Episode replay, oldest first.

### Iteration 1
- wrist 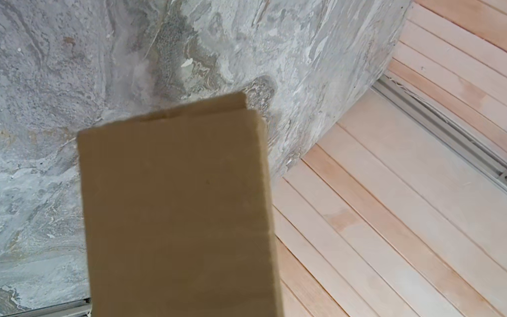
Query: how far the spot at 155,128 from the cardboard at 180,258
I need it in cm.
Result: Best guess: 3.2 cm.
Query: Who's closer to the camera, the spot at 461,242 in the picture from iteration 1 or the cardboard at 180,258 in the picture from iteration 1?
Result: The cardboard at 180,258 in the picture from iteration 1 is closer to the camera.

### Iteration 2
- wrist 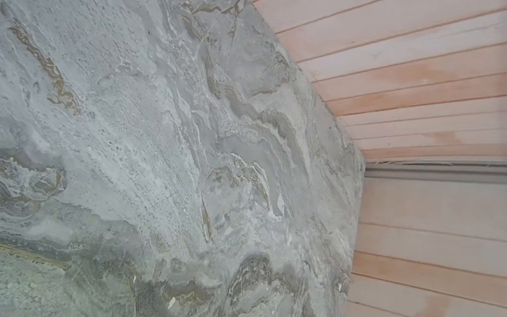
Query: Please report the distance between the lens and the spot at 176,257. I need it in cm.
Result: About 35.0 cm.
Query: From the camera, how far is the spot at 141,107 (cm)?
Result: Roughly 30.9 cm.
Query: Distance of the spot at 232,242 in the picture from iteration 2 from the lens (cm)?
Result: It's about 43.8 cm away.

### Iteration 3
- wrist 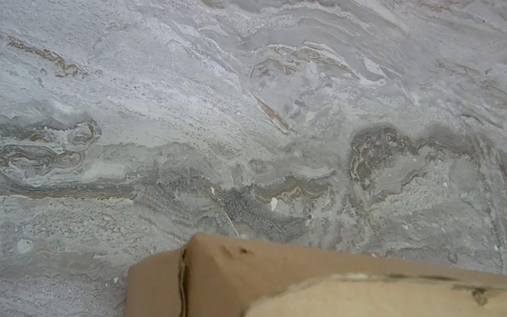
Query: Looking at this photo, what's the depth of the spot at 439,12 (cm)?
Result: 61.7 cm, roughly.
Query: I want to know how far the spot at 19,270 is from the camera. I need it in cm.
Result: The camera is 21.0 cm from the spot at 19,270.
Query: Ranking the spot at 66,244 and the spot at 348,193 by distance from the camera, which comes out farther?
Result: The spot at 348,193, by depth.

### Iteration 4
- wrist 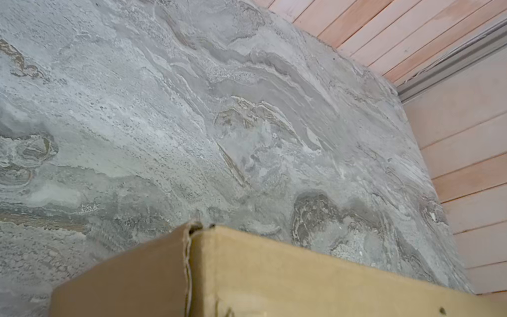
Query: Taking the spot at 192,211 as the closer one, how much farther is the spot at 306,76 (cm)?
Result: The spot at 306,76 is 27.1 cm farther back.
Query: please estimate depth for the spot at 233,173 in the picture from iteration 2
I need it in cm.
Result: 43.8 cm from the camera.

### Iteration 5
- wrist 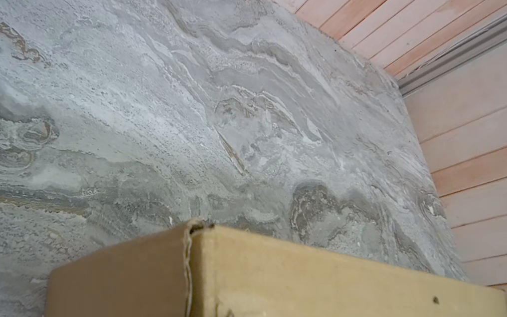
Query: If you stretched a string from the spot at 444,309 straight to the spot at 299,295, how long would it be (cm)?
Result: Somewhere around 12.1 cm.

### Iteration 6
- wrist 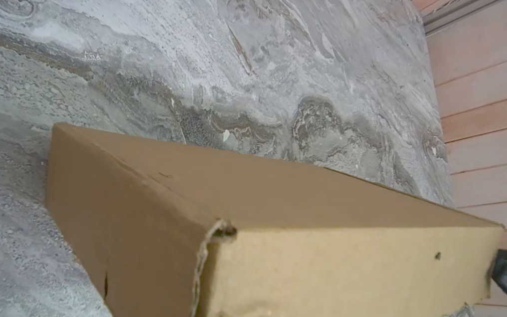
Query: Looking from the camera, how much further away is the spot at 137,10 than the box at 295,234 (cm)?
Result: Just about 17.2 cm.
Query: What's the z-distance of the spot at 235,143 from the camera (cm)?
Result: It's 32.7 cm away.
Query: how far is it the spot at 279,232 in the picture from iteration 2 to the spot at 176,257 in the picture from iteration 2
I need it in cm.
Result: That's roughly 23.2 cm.
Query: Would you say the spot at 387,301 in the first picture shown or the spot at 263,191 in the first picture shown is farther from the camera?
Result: The spot at 387,301 in the first picture shown, by depth.
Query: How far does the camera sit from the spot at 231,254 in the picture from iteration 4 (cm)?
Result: It's about 9.8 cm away.
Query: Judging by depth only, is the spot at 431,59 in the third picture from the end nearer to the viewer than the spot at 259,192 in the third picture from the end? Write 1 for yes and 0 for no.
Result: 0
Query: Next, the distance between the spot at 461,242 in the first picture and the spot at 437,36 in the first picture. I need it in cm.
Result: Close to 44.1 cm.
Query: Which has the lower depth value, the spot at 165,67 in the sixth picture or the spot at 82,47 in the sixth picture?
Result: The nearer one is the spot at 82,47 in the sixth picture.
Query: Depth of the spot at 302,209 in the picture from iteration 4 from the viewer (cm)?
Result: Depth: 42.6 cm.
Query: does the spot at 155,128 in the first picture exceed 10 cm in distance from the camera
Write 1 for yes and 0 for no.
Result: 0
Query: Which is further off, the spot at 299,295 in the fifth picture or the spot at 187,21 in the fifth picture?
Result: The spot at 187,21 in the fifth picture is further away.
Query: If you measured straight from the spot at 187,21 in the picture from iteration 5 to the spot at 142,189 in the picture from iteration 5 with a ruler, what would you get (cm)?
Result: Best guess: 21.6 cm.
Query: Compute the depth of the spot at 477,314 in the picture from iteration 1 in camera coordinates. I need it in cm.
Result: Looks like 83.3 cm.
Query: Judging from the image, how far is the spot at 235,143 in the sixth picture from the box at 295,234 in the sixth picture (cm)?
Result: 23.0 cm
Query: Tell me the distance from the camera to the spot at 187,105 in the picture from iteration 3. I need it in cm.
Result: 32.9 cm from the camera.
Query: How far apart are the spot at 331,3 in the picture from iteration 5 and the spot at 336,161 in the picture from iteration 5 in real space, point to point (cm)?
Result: The distance is about 27.7 cm.
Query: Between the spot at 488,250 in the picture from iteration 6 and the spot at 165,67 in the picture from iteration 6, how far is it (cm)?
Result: Somewhere around 27.0 cm.
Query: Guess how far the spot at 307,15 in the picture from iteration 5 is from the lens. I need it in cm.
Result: Somewhere near 64.2 cm.
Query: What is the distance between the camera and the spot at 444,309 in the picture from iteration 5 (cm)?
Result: Looks like 19.6 cm.
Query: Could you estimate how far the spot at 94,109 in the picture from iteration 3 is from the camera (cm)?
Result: Estimated at 28.3 cm.
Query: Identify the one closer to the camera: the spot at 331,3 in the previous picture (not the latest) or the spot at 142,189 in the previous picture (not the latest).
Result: Going with the spot at 142,189 in the previous picture (not the latest).
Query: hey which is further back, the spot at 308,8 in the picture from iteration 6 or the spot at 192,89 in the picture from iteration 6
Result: The spot at 308,8 in the picture from iteration 6, I'd say.
